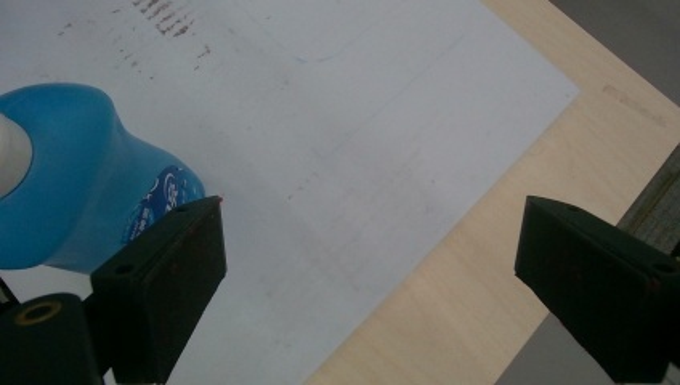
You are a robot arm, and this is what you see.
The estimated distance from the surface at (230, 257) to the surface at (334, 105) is 8.2 inches.
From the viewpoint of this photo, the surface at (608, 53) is 18.1 inches away.
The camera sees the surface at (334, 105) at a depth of 16.3 inches.
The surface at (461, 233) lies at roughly 15.2 inches from the camera.
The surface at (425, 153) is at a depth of 15.8 inches.
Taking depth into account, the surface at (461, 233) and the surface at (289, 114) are 9.4 inches apart.
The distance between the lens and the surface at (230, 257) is 14.4 inches.
